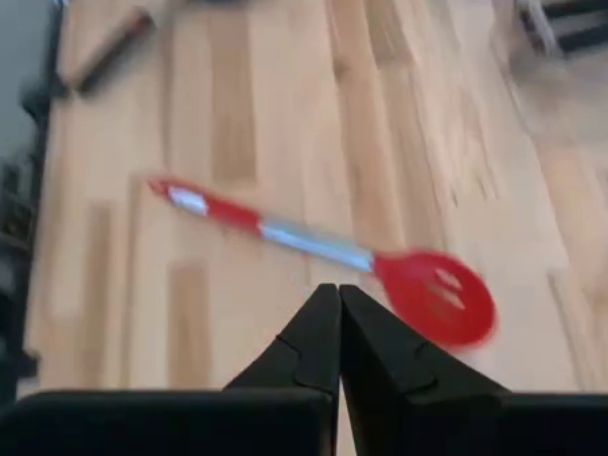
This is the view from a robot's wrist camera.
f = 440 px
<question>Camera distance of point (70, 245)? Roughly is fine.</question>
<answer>That's 43 cm.</answer>
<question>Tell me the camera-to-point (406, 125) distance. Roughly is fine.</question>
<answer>43 cm.</answer>
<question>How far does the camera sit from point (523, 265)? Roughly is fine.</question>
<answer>It's roughly 37 cm from the lens.</answer>
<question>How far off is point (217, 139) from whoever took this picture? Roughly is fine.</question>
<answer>About 45 cm.</answer>
